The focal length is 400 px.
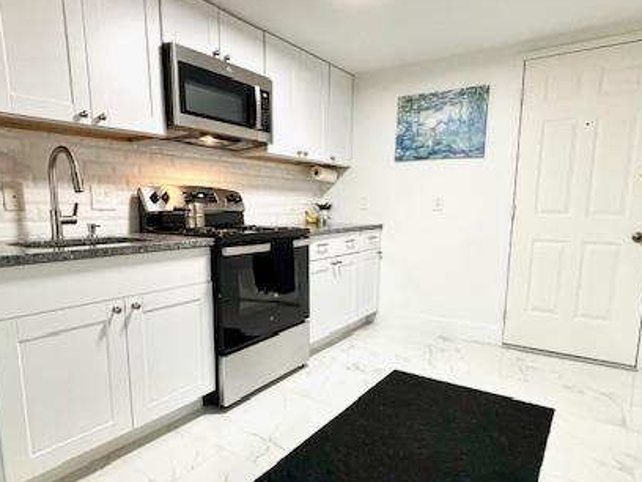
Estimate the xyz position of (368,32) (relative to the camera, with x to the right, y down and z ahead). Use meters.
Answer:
(0.32, -1.38, 2.82)

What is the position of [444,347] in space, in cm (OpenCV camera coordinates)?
(97, 84, 313)

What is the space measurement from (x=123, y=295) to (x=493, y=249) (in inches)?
106

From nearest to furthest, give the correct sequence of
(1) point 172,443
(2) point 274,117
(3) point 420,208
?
(1) point 172,443 < (2) point 274,117 < (3) point 420,208

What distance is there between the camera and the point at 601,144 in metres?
2.80

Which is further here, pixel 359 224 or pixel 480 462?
pixel 359 224

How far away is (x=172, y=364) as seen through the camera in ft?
6.11

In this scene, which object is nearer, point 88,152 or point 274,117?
point 88,152

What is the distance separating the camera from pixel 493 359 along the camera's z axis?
2.89 metres

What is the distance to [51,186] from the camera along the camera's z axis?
182cm

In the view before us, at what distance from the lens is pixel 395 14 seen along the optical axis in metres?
2.57

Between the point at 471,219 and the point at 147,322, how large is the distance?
2.56m

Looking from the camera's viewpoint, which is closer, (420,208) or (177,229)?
(177,229)

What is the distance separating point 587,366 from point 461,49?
97.3 inches

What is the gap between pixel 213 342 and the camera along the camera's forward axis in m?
2.06

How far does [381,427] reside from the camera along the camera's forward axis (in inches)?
77.0

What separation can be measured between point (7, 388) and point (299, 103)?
247 cm

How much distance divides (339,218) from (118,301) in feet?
8.36

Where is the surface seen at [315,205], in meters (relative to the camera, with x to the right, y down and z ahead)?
(-0.06, -0.32, 3.88)

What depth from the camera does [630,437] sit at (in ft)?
6.26

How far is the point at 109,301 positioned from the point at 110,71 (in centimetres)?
107

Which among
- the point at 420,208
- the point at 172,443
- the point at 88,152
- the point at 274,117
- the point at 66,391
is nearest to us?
the point at 66,391

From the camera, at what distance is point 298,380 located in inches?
98.3
